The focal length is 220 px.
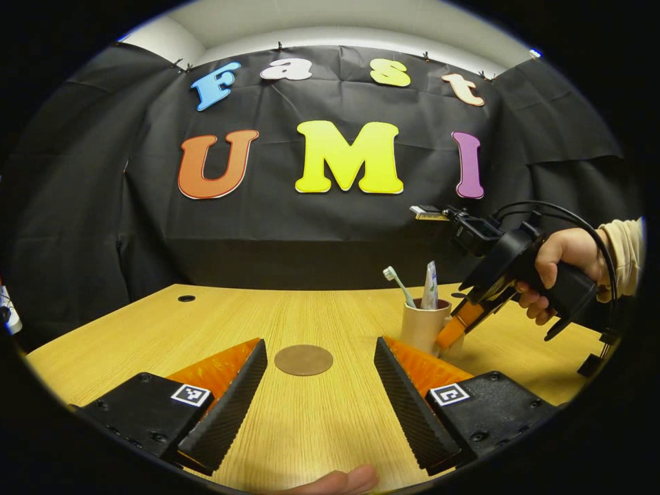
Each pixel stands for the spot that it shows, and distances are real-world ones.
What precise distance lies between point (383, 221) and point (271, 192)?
35.8cm

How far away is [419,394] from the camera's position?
0.07 meters

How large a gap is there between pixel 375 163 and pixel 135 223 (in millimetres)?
852

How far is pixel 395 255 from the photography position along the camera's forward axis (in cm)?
68.0

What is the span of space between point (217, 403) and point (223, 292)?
0.60 meters

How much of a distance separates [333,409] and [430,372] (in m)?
0.17

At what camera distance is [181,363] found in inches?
9.02

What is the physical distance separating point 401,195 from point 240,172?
520 millimetres

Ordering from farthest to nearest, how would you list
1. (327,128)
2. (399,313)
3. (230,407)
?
(327,128) → (399,313) → (230,407)

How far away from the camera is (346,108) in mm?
636

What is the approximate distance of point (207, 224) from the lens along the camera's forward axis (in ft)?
1.97

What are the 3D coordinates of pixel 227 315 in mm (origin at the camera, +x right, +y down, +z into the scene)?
(-228, 172, 434)

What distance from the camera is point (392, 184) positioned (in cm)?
66.1

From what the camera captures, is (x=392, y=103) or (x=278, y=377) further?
(x=392, y=103)

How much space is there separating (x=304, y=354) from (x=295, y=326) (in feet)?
0.34

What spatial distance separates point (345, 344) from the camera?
351 mm

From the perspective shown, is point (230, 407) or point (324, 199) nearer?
point (230, 407)

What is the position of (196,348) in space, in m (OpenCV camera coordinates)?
(-0.222, 0.191, 0.280)

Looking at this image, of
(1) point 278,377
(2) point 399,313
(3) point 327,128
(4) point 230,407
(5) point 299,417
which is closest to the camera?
(4) point 230,407

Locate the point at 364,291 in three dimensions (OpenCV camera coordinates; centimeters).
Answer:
(10.8, 15.2, 66.1)

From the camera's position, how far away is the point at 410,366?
0.10m

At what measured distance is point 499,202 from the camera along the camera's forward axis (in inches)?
25.57

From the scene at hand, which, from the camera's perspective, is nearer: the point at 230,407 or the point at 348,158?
the point at 230,407
